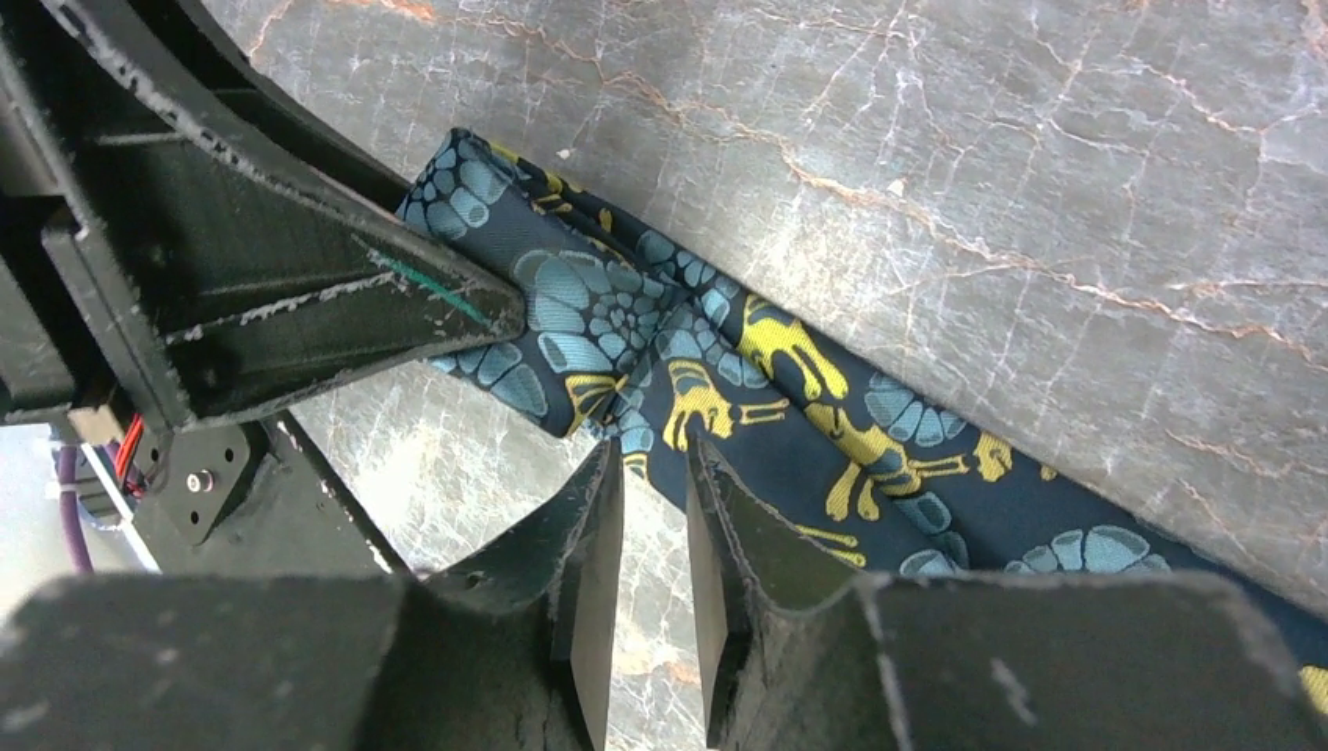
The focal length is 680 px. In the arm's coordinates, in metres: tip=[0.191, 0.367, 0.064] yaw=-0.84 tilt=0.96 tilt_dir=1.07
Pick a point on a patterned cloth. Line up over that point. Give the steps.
Patterned cloth: pixel (656, 359)
Going straight down, the gripper lands at: (735, 434)
Gap right in the image ~ -0.019 m
Gap up in the image ~ 0.022 m
Image right, in the arm's axes = (cos(yaw), sin(yaw)) = (cos(-0.84), sin(-0.84)) = (0.667, -0.745)
Image up, in the arm's axes = (-sin(yaw), cos(yaw)) = (0.745, 0.667)
Move = gap right * image right + gap up * image up = -0.019 * (0.667, -0.745) + 0.022 * (0.745, 0.667) = (0.004, 0.029) m
Goal = tip + move = (0.191, 0.367) + (0.004, 0.029) = (0.195, 0.396) m
Length of the move = sqrt(0.004**2 + 0.029**2) = 0.029 m
Lined up already (within 0.02 m)? 0.029 >= 0.02, so no
